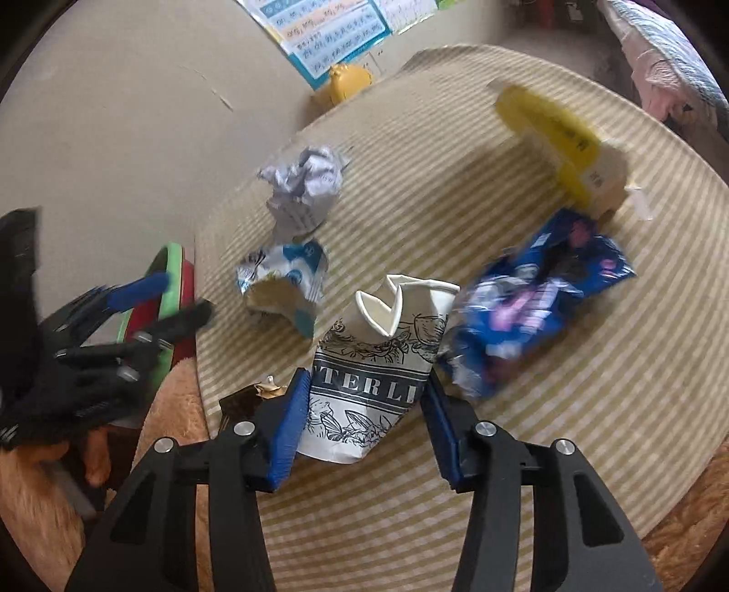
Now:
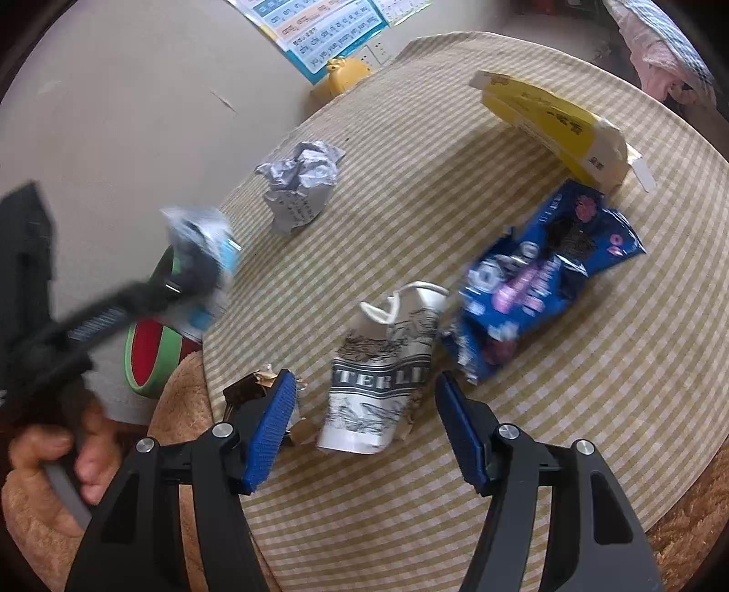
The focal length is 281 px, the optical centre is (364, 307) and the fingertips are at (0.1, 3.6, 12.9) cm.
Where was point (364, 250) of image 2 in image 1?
[369, 262]
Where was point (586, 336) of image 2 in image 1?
[589, 353]
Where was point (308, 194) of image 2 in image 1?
[312, 202]
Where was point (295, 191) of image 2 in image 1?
[299, 198]
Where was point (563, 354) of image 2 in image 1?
[568, 370]
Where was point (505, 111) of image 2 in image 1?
[518, 124]
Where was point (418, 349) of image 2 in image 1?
[419, 362]
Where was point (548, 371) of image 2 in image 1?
[553, 387]
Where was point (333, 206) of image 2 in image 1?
[337, 215]
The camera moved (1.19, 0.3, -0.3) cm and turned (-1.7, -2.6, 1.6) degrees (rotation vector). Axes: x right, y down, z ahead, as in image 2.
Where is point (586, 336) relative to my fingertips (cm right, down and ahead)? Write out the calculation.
Match in image 1: (589, 353)
Lens distortion: too large to triangulate
Depth by eye ≈ 10.9 cm
Right of the camera ≈ 11.2 cm
Down from the camera ≈ 1.5 cm
From the fingertips = (right, down, depth) − fingertips = (11.2, 1.5, 10.9) − (0.1, 3.6, 12.9) = (11.1, -2.1, -2.0) cm
Would the fingertips close on that exact spot? no
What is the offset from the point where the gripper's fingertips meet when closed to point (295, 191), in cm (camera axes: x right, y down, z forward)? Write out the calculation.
Match in image 1: (299, 198)
Lens distortion: too large to triangulate
Depth by eye ≈ 20.2 cm
Right of the camera ≈ -5.5 cm
Down from the camera ≈ -9.1 cm
From the fingertips = (right, down, depth) − fingertips = (-5.5, -9.1, 20.2) − (0.1, 3.6, 12.9) = (-5.6, -12.7, 7.3) cm
Would the fingertips close on that exact spot? no
